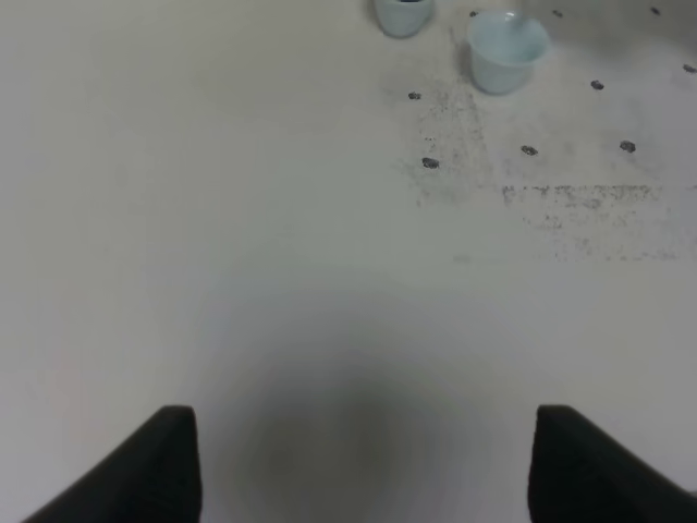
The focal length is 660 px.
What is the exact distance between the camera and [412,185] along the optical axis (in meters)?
0.446

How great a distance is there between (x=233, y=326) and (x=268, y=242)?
61 mm

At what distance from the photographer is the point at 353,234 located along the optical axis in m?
0.422

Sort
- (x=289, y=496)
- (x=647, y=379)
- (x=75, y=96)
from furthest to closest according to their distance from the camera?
(x=75, y=96) > (x=647, y=379) > (x=289, y=496)

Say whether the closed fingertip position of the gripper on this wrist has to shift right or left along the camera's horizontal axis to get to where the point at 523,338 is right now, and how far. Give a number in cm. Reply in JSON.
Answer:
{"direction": "right", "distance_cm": 9.7}

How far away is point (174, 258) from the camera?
1.323 feet

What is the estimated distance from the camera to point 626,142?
482 millimetres

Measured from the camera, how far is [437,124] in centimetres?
47.8

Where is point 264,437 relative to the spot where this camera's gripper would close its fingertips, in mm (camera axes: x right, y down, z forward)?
(-52, 61, 229)

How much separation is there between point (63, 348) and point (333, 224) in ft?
0.569

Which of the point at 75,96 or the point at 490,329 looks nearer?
the point at 490,329

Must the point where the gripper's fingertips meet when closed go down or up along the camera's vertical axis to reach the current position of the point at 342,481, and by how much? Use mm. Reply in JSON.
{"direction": "down", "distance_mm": 82}

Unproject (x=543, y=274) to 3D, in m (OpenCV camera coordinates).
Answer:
(0.119, 0.005, 0.416)

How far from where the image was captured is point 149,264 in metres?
0.401

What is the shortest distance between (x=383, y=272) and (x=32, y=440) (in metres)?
0.213

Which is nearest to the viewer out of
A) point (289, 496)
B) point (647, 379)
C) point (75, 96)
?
point (289, 496)

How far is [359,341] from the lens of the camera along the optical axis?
1.258ft

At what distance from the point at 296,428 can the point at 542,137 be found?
27.3 cm

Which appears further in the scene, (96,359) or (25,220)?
(25,220)

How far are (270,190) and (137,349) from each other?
13.3 cm

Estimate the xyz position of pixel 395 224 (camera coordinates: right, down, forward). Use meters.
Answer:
(0.027, -0.026, 0.428)

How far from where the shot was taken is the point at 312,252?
0.413m

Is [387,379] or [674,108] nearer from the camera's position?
[387,379]

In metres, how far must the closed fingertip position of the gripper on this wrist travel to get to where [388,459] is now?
0.240

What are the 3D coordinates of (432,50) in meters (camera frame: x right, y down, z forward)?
(0.062, -0.169, 0.522)

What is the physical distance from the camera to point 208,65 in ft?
1.612

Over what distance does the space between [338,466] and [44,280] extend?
20.3 centimetres
